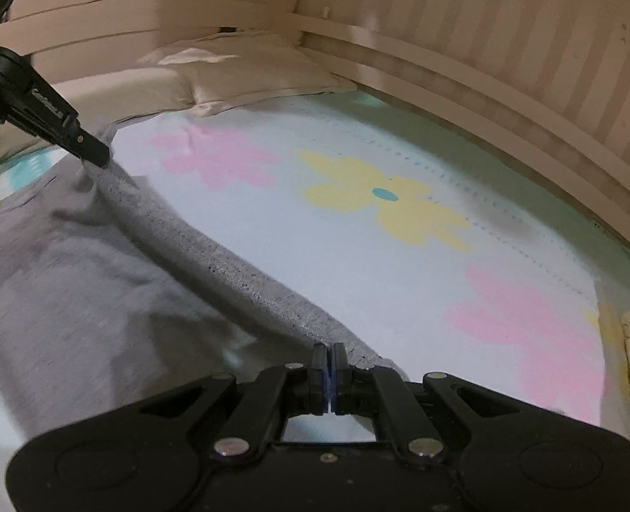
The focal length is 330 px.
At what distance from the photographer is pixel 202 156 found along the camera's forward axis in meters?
0.575

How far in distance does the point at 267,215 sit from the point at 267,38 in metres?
0.948

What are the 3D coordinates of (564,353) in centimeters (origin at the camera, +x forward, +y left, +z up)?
(38.4, -38.2, -14.4)

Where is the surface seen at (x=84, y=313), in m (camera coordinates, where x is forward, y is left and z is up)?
(0.260, 0.224, -0.051)

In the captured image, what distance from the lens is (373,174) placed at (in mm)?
656

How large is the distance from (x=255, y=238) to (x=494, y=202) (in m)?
0.578

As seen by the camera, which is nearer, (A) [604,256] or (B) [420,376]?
(B) [420,376]

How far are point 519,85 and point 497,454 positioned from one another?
113.7 cm

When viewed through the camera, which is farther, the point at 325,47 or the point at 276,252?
the point at 325,47

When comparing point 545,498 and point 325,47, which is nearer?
point 545,498

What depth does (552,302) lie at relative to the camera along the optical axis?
0.468 metres

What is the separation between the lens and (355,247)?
470 millimetres

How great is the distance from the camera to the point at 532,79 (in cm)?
76.7

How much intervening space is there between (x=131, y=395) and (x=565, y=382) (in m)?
0.520

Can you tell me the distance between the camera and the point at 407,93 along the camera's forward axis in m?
1.011

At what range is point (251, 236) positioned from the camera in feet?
1.437

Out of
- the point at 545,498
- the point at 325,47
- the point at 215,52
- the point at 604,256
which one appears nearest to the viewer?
the point at 545,498

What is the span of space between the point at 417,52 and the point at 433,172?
1.718 feet

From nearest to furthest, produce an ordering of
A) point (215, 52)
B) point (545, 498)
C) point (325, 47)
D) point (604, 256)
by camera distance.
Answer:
point (545, 498) < point (604, 256) < point (215, 52) < point (325, 47)

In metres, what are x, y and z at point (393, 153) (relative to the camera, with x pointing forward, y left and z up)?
(0.761, -0.188, 0.250)

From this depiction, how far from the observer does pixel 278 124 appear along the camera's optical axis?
75.9 cm

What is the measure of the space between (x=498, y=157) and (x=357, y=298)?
863 millimetres

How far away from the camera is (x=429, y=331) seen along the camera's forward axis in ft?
1.236
